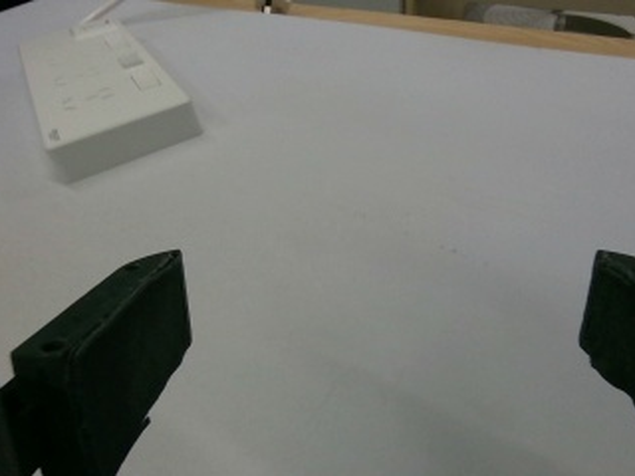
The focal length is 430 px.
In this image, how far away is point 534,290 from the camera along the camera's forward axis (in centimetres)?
16.8

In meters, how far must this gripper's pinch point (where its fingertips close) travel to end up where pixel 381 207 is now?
0.108

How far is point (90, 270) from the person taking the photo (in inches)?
8.19

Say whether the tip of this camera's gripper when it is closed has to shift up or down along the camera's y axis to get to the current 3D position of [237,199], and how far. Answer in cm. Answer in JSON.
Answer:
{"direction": "up", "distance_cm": 2.9}

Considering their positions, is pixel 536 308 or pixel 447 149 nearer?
pixel 536 308

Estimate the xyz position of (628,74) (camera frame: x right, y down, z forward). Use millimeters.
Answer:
(215, -114, 284)

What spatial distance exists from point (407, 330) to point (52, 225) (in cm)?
19.4

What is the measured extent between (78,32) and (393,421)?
406 mm

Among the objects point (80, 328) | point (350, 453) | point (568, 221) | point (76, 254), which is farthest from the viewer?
point (76, 254)

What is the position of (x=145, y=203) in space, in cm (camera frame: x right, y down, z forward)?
(-9.3, -1.9, 24.0)

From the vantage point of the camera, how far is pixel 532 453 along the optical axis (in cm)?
12.7

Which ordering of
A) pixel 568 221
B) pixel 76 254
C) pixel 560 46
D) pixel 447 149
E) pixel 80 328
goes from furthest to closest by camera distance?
pixel 560 46
pixel 447 149
pixel 76 254
pixel 568 221
pixel 80 328

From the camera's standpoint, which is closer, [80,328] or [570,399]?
[80,328]

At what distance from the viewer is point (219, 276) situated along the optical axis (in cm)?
19.5

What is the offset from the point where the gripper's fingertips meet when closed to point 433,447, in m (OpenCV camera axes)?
(0.020, 0.057, 0.021)

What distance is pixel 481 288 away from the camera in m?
0.173

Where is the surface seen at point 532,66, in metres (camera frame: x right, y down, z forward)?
(0.158, -0.126, 0.306)

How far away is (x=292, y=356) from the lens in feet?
0.531

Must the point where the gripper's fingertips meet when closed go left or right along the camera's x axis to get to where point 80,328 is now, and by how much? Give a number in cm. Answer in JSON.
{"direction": "left", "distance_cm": 5.1}

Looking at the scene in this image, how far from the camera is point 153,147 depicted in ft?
0.902

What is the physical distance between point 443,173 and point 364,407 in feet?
0.445

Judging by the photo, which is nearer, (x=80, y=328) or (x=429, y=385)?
(x=80, y=328)

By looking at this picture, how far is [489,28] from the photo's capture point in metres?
0.410

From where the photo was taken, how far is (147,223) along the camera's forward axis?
228 mm

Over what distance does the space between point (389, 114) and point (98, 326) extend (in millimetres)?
246

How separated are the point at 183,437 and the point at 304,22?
38.9cm

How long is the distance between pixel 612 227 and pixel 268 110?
0.717ft
